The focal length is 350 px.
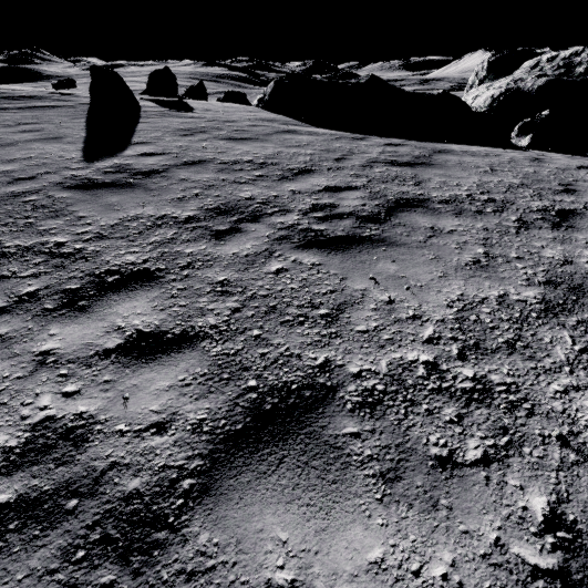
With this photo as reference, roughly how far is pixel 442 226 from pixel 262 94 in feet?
47.5

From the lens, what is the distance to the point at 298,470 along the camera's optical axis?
1977mm

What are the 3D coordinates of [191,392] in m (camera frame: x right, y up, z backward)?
(-0.68, -0.65, -2.38)

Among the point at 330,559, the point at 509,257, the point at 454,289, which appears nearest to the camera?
the point at 330,559

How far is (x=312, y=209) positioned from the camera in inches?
198

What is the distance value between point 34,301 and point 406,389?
126 inches

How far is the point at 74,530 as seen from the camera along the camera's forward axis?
5.65ft

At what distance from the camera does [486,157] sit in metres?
7.93

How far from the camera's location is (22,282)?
3.39m

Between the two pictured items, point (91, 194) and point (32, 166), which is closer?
point (91, 194)

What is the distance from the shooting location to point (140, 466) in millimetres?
1975

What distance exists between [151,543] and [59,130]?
10.4 metres

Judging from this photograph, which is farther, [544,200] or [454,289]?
[544,200]

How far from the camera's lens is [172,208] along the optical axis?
4.97m

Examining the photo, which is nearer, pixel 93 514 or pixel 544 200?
pixel 93 514

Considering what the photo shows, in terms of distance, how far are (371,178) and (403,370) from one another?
180 inches

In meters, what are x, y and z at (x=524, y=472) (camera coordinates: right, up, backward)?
(1.25, -0.96, -1.99)

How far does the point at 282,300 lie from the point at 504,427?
1872 millimetres

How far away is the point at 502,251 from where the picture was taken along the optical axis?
4.07 metres

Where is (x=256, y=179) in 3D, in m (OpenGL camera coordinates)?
(-0.65, 1.99, -6.04)

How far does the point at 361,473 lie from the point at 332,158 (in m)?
6.66

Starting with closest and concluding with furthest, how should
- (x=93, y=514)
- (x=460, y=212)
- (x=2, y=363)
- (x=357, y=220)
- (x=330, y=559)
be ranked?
1. (x=330, y=559)
2. (x=93, y=514)
3. (x=2, y=363)
4. (x=357, y=220)
5. (x=460, y=212)

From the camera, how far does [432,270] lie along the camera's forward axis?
12.1ft
